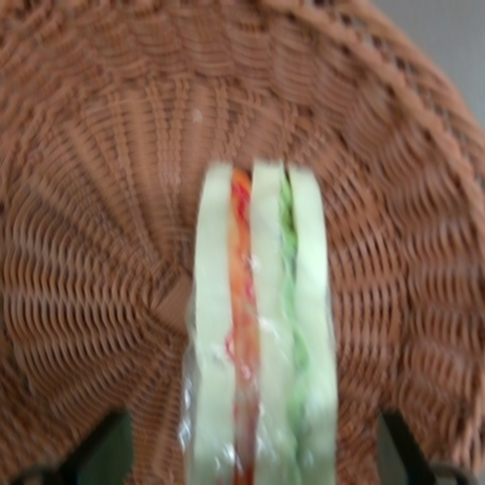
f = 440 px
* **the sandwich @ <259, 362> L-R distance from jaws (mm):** right by 2
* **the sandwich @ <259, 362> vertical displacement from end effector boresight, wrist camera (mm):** up by 29
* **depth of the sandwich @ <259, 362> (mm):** 141
